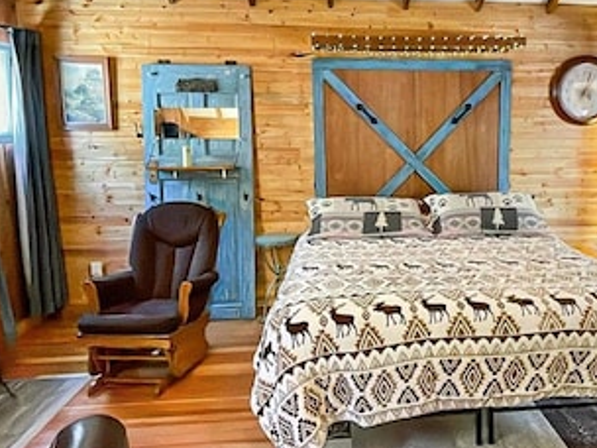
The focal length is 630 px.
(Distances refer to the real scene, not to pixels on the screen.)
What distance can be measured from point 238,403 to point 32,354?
5.80ft

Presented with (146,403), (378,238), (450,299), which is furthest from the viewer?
(378,238)

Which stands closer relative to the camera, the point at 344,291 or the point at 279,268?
the point at 344,291

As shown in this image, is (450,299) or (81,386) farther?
(81,386)

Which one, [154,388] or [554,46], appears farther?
[554,46]

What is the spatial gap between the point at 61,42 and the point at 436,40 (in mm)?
2990

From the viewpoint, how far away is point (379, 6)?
526cm

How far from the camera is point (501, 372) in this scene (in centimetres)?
277

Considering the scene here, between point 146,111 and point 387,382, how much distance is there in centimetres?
343

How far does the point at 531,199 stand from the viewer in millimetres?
4894

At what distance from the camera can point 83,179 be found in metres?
5.55

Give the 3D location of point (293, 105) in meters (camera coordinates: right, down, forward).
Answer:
(-0.01, -0.98, 5.40)

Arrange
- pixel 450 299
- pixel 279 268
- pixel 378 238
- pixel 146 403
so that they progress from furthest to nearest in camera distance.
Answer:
pixel 279 268 > pixel 378 238 > pixel 146 403 > pixel 450 299

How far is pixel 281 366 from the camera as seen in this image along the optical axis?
111 inches

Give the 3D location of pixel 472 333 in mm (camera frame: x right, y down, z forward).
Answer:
(791, 496, 2776)

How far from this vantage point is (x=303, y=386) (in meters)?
2.77

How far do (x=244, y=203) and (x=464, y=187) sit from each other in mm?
1888

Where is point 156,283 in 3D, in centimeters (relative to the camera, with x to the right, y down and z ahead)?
(-96, 42, 456)

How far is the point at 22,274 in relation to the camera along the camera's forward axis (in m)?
5.16

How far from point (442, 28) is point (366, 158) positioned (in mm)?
1249

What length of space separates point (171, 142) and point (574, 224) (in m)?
3.55

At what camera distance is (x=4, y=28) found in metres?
5.05

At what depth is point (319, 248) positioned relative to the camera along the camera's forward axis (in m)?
4.30
